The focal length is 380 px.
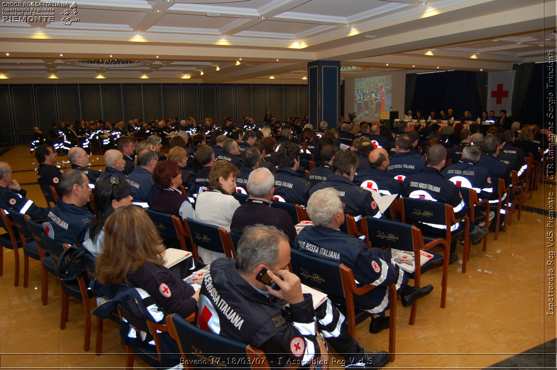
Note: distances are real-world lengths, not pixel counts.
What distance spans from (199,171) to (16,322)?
232 centimetres

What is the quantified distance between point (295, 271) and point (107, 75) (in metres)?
18.7

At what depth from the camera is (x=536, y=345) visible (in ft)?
8.87

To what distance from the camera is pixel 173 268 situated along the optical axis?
101 inches

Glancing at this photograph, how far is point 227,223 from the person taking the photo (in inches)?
125

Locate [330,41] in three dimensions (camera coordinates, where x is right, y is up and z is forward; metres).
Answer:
(1.24, 3.43, 9.21)

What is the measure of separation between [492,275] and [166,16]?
6.73 metres

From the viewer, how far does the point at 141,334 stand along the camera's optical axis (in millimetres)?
2145

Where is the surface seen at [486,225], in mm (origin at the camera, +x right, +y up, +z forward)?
(2506, -494, 4645)

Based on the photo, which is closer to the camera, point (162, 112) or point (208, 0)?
point (208, 0)

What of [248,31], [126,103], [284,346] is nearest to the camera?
[284,346]

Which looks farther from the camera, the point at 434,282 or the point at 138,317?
the point at 434,282

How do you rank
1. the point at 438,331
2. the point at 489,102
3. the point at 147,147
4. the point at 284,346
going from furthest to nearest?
1. the point at 489,102
2. the point at 147,147
3. the point at 438,331
4. the point at 284,346

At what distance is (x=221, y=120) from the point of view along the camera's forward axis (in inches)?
866

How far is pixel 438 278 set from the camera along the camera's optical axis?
3816mm

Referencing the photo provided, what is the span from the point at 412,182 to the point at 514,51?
39.5 feet

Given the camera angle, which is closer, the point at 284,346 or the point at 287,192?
the point at 284,346

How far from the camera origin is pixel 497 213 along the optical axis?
482 cm

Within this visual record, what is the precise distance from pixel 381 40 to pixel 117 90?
15734 millimetres

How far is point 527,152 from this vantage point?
7102 mm

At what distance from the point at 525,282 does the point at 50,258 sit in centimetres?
425

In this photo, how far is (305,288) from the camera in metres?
2.10

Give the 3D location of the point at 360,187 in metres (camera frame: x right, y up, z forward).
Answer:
(0.77, -0.02, 3.61)
